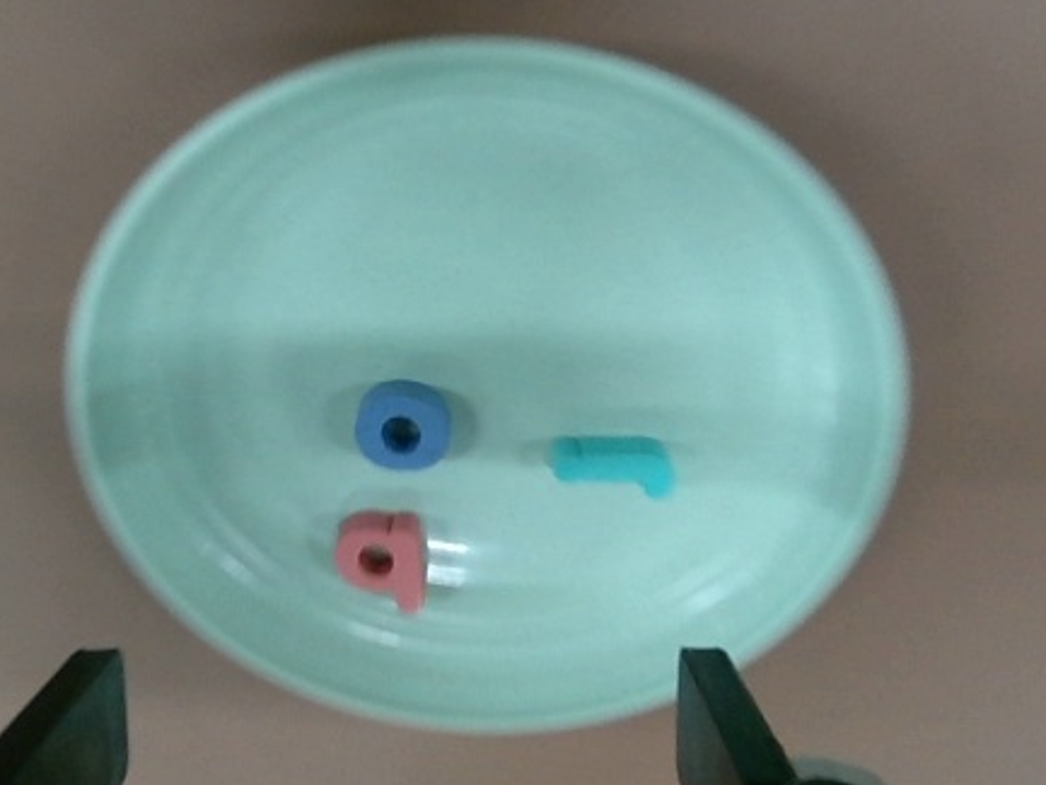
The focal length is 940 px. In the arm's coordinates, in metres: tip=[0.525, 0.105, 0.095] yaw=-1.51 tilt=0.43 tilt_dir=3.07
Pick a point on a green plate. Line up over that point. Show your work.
Green plate: pixel (481, 208)
Spot straight below the gripper: (444, 377)
Gap right in the image: about 0.011 m
Gap up in the image: about 0.047 m
Image right, in the arm's axes = (cos(yaw), sin(yaw)) = (cos(-1.51), sin(-1.51)) = (0.061, -0.998)
Image up, in the arm's axes = (-sin(yaw), cos(yaw)) = (0.998, 0.061)
Move = gap right * image right + gap up * image up = 0.011 * (0.061, -0.998) + 0.047 * (0.998, 0.061) = (0.048, -0.008) m
New position = tip + move = (0.525, 0.105) + (0.048, -0.008) = (0.573, 0.097) m
Length of the move = sqrt(0.048^2 + (-0.008)^2) = 0.049 m
Already lined up (within 0.02 m)? 0.049 >= 0.02, so no
